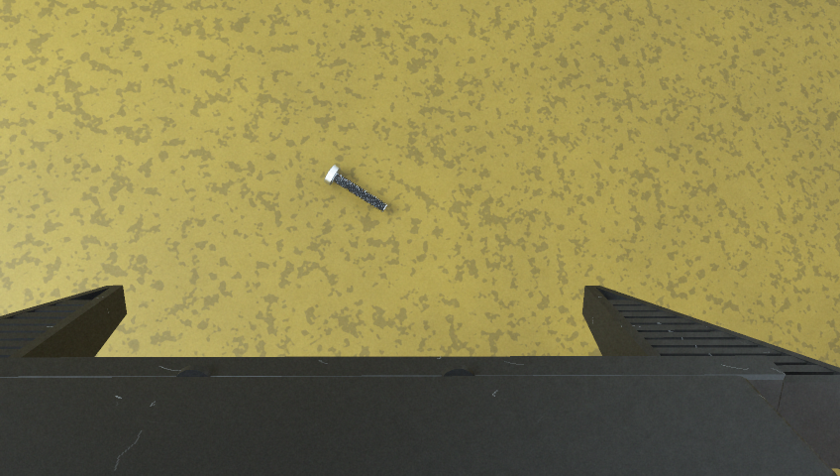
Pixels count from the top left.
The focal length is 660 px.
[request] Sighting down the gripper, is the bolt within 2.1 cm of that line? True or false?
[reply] True.
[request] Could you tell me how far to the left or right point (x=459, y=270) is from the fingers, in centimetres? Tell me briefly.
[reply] Roughly 3.0 cm right.
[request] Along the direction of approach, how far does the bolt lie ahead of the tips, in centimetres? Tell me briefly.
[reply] 10.8 cm.
